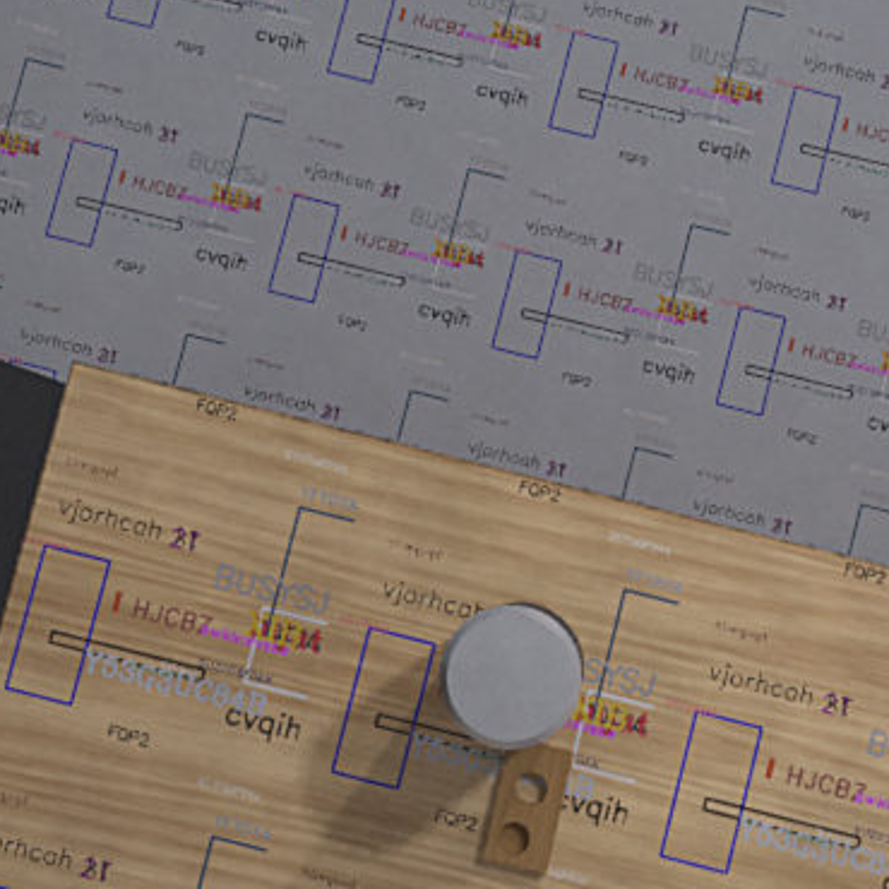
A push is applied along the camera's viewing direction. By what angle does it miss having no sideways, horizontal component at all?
6 degrees
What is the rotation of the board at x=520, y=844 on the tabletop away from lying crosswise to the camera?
76 degrees
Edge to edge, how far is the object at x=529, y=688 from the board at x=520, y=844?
0.4 cm
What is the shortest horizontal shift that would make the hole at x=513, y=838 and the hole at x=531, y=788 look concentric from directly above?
2.7 cm
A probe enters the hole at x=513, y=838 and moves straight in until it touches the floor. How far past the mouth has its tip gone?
0.8 cm
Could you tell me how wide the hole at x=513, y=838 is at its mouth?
1.7 cm
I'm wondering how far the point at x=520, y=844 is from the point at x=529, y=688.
14.9 cm
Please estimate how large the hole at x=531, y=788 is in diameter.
1.7 cm
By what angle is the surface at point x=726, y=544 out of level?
1 degree
